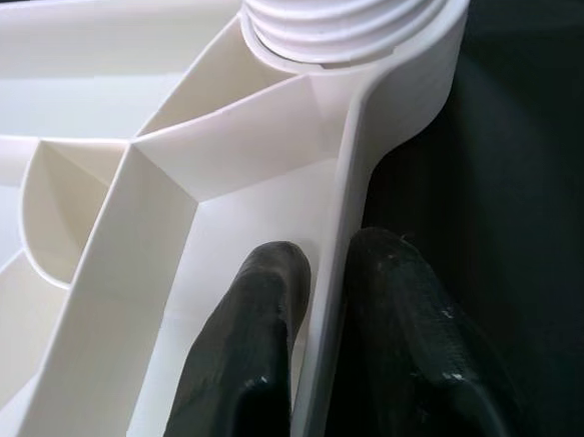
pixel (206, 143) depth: 4.7in
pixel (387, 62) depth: 3.7in
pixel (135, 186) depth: 4.7in
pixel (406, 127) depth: 4.5in
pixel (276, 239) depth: 4.9in
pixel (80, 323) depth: 3.9in
